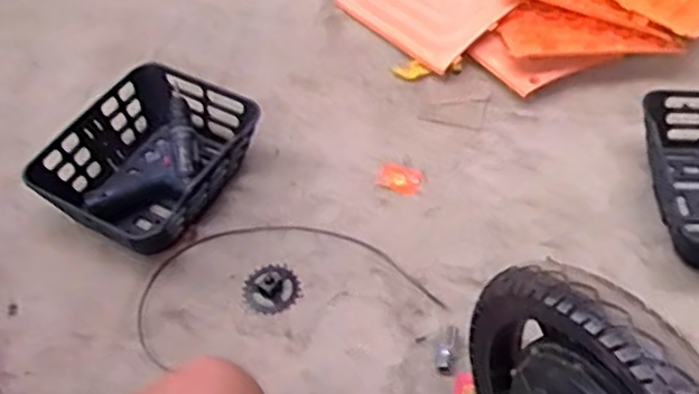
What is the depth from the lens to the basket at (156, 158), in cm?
120.9
